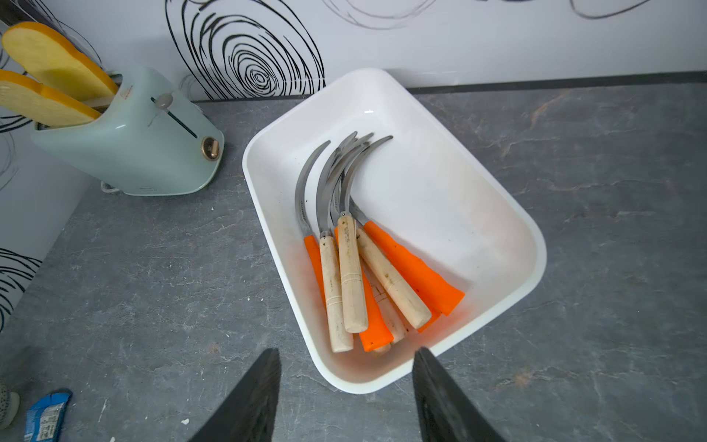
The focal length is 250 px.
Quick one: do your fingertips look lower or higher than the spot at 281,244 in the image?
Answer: lower
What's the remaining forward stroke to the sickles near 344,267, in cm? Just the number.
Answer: 15.9
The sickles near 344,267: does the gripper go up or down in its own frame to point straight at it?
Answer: down
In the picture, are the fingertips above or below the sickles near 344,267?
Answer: below
